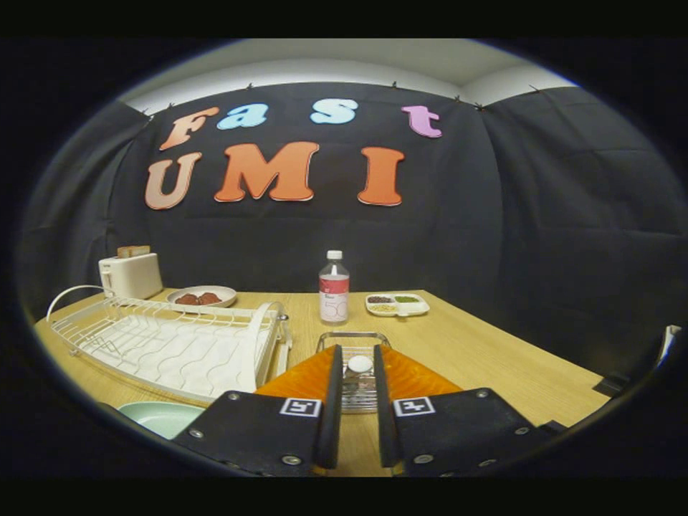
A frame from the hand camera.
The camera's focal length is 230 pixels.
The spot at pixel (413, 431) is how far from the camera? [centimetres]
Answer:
About 5.6 cm.
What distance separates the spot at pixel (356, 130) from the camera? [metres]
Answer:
About 0.710 m.
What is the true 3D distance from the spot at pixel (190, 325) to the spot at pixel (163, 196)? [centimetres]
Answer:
About 60.0 cm.
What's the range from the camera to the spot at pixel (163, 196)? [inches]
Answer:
About 25.2 in.
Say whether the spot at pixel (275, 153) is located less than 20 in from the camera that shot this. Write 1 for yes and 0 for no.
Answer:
0
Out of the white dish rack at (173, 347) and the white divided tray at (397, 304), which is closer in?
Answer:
The white dish rack.
